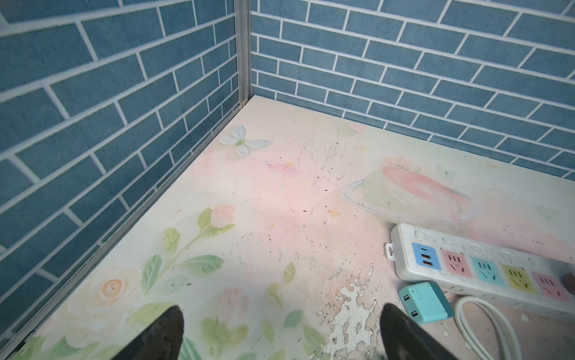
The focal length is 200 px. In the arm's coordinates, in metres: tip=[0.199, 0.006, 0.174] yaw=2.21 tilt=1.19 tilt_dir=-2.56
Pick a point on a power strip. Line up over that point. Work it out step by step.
Power strip: at (514, 278)
Where the gripper would land: (260, 350)
Gap right in the image ≈ 0.349 m
Gap up in the image ≈ 0.076 m
Image right, in the arm's axes = (cos(yaw), sin(yaw)) = (cos(2.21), sin(2.21)) = (-0.597, 0.803)
Image up, in the arm's axes = (-sin(yaw), cos(yaw)) = (-0.803, -0.597)
Move = gap right · image right + gap up · image up = 0.349 · (-0.597, 0.803) + 0.076 · (-0.803, -0.597) = (-0.269, 0.235) m
Goal = tip + move = (0.199, 0.006) + (-0.269, 0.235) = (-0.070, 0.241) m
Distance to move = √((-0.269)² + 0.235²) = 0.357 m
Lined up before the move (within 0.02 m)? 0.357 ≥ 0.02, so no
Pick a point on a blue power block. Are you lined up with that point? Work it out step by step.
Blue power block: at (424, 300)
Where the gripper would land: (260, 350)
Gap right in the image ≈ 0.204 m
Gap up in the image ≈ 0.046 m
Image right, in the arm's axes = (cos(yaw), sin(yaw)) = (cos(2.21), sin(2.21)) = (-0.597, 0.803)
Image up, in the arm's axes = (-sin(yaw), cos(yaw)) = (-0.803, -0.597)
Move = gap right · image right + gap up · image up = 0.204 · (-0.597, 0.803) + 0.046 · (-0.803, -0.597) = (-0.159, 0.136) m
Goal = tip + move = (0.199, 0.006) + (-0.159, 0.136) = (0.040, 0.142) m
Distance to move = √((-0.159)² + 0.136²) = 0.209 m
Lined up (within 0.02 m)? 0.209 ≥ 0.02, so no
